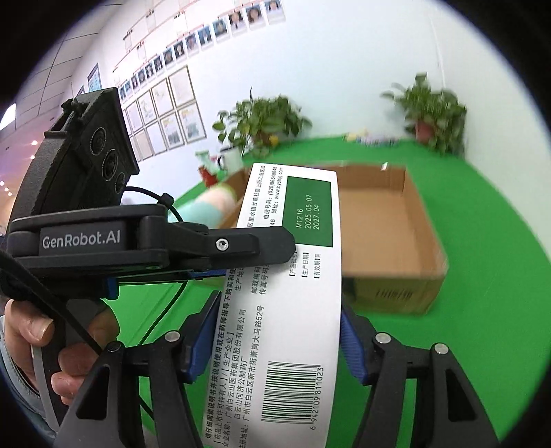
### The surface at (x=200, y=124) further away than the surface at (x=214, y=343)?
Yep.

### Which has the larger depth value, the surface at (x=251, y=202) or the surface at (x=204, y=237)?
surface at (x=251, y=202)

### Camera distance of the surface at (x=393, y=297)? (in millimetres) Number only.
206

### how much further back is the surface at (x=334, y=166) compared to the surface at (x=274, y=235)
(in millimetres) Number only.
372

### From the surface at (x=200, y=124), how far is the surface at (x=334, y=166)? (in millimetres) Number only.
1358

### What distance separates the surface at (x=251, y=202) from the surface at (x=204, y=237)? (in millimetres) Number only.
56

